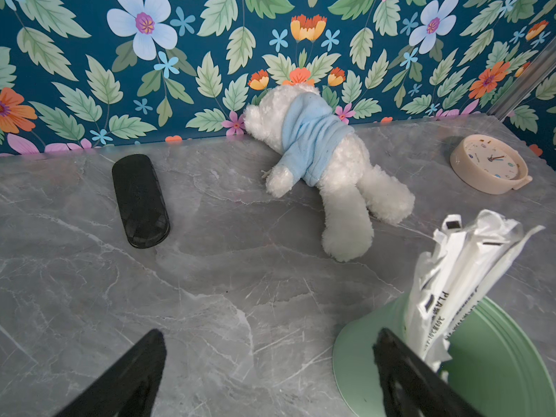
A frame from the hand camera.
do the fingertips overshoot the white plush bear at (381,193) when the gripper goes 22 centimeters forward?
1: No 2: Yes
1
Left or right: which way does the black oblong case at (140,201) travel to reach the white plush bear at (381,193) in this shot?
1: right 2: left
1
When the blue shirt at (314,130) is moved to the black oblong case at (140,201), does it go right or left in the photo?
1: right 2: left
2
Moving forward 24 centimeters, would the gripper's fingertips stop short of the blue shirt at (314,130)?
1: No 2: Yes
2
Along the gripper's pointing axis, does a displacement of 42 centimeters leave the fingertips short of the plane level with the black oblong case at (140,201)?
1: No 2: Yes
1
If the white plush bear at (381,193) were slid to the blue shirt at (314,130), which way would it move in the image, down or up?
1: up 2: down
1
